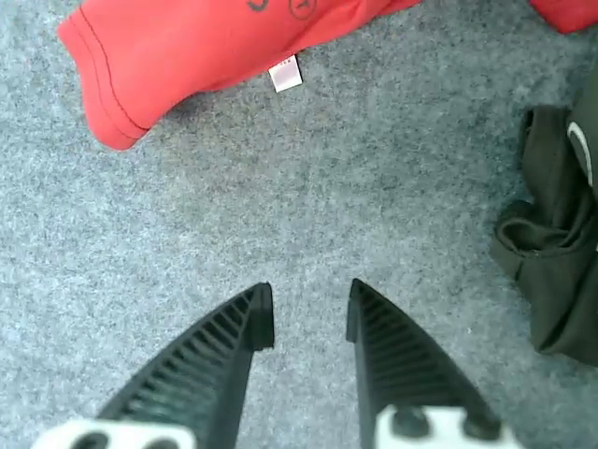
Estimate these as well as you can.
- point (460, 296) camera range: 22 cm
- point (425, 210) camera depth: 22 cm
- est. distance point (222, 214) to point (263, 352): 8 cm
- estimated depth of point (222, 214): 22 cm
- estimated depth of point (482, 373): 22 cm
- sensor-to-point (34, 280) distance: 24 cm
